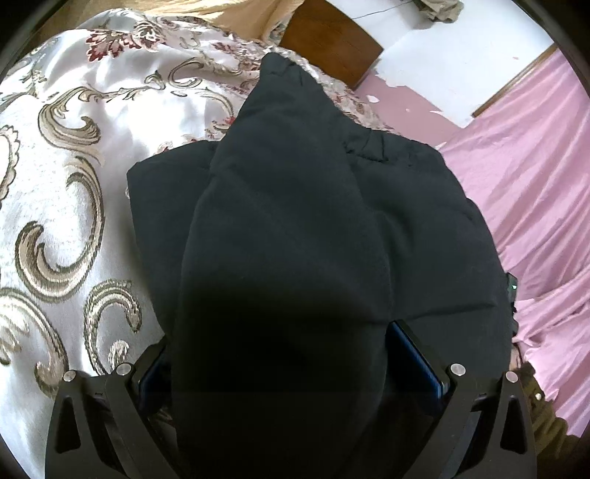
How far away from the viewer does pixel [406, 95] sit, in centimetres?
It's about 103.2 cm away.
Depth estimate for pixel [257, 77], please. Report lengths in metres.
About 0.302 m from the camera.
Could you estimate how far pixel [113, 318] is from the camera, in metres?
I'd say 0.069 m.
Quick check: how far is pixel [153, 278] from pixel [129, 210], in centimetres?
About 4.0 cm.
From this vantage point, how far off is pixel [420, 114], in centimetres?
97.8 cm from the camera.
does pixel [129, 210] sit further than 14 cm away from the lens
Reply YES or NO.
NO
